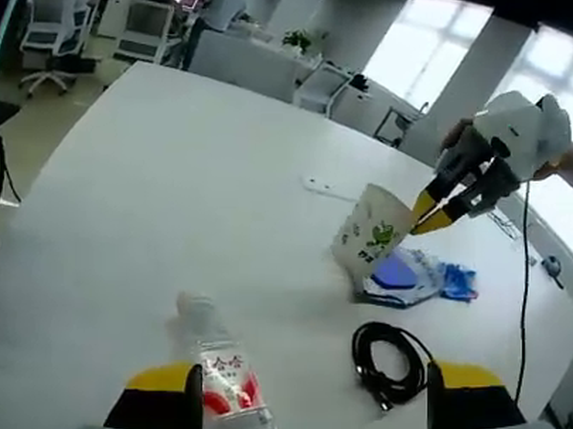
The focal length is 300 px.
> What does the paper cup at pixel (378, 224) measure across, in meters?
I'd put it at 0.057 m.
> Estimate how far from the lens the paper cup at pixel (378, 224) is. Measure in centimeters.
I'd say 29.2 cm.
